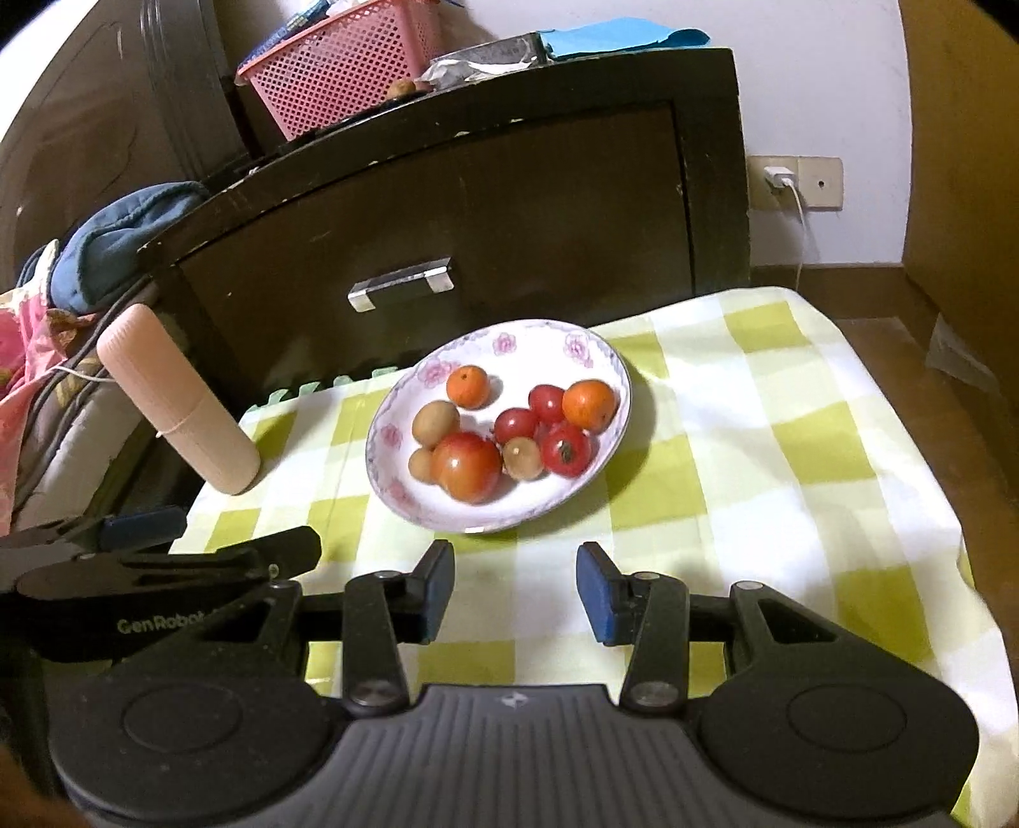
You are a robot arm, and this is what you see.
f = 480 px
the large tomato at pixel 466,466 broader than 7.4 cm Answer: No.
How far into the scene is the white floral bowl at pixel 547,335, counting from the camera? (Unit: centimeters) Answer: Close to 35.8 cm.
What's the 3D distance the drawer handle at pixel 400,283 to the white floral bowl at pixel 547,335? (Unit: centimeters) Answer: That's roughly 12.3 cm.
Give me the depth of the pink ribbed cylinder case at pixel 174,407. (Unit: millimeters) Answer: The depth is 308 mm.
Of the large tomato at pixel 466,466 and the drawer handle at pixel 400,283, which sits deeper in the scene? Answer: I'd go with the drawer handle.
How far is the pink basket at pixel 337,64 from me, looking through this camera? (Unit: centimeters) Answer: Roughly 40.2 cm.
